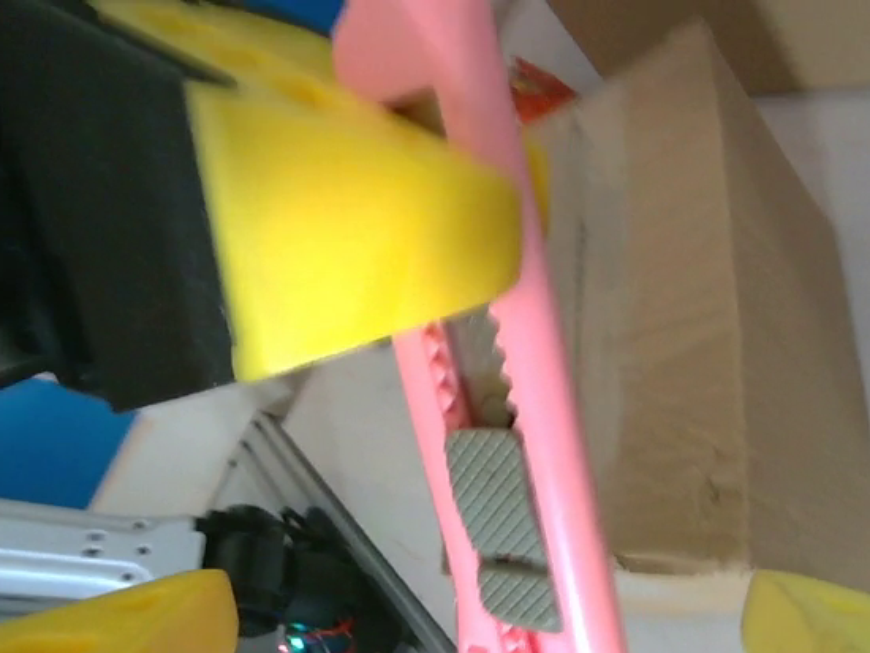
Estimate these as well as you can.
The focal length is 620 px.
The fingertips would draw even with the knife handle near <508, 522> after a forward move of 0.8 cm.
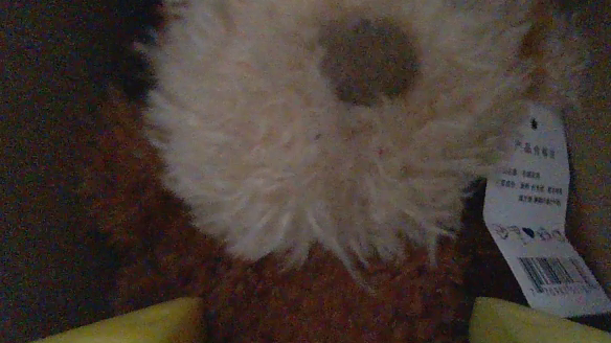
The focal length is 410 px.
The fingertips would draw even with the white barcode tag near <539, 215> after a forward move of 0.8 cm.
